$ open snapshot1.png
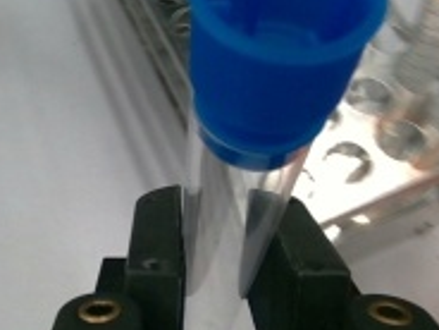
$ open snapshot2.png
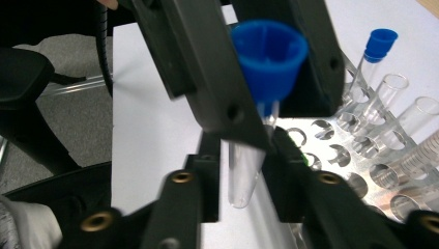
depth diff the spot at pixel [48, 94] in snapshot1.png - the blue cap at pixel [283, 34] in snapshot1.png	257 mm.
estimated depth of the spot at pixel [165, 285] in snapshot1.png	73 mm.
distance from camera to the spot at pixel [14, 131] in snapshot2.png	361 mm.
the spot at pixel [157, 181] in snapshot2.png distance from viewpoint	245 mm.
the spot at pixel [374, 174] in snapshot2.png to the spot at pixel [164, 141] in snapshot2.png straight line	207 mm.
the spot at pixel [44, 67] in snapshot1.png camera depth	324 mm.
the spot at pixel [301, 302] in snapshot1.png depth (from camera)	74 mm.
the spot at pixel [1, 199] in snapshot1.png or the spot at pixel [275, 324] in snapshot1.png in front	The spot at pixel [275, 324] in snapshot1.png.
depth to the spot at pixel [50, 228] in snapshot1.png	268 mm.
